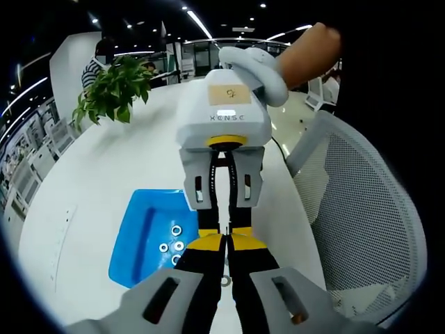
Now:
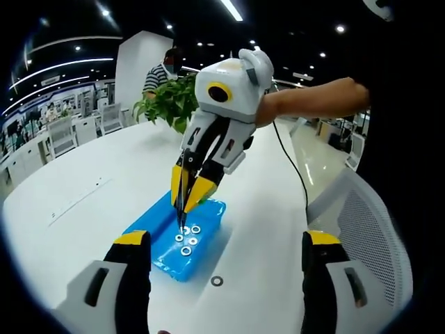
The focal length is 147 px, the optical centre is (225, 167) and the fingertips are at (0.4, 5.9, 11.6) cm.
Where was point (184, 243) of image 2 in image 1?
[171, 251]
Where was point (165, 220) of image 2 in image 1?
[142, 231]
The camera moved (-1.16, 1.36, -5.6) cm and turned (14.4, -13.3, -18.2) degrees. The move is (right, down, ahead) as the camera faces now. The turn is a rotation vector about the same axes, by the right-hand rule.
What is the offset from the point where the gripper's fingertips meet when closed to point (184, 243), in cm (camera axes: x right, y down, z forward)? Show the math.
In image 1: (171, 251)
Lens distortion: significant, but it mostly cancels in the depth
Without the rotation = (171, 251) rotated by (-14.4, 13.3, 18.2) degrees = (170, 279)
Disparity in y = 279 - 243 = 36 px
Pixels from centre = 279 - 167 = 112 px
Depth = (focal length * move down - pixels from centre * move ahead) / disparity = (147 * 1.36 - 112 * (-5.6)) / 36 = (199.92 - (-627.2)) / 36 = 827.12 / 36 = 23.0 cm
Right of the camera ≈ -7.3 cm
Down from the camera ≈ 13.4 cm
From the fingertips = (right, down, depth) - fingertips = (-7.3, 13.4, 23.0) - (0.4, 5.9, 11.6) = (-7.7, 7.5, 11.4) cm
Is that point where the fingertips would close? no
